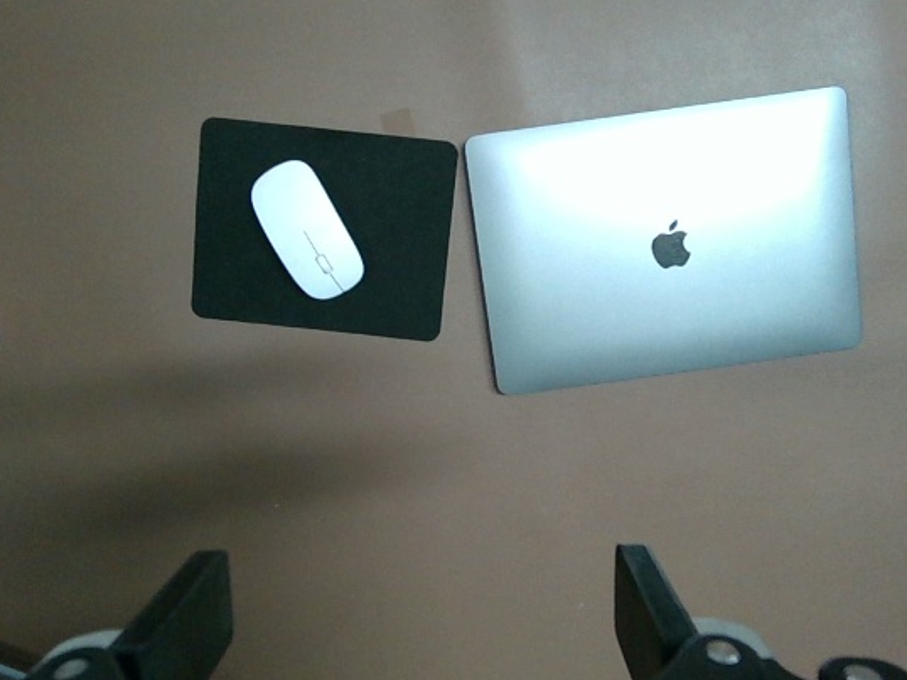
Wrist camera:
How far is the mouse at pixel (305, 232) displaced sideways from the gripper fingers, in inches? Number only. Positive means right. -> -4.5
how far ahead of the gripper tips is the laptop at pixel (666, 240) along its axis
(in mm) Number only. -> 370
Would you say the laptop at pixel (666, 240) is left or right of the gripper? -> right
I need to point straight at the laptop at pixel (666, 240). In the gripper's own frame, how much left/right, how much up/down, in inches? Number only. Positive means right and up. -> (6.7, 3.5)
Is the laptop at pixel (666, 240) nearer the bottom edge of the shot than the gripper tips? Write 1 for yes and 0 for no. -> 0
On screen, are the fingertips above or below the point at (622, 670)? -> above
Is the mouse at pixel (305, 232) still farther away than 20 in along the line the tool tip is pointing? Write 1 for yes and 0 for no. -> 0
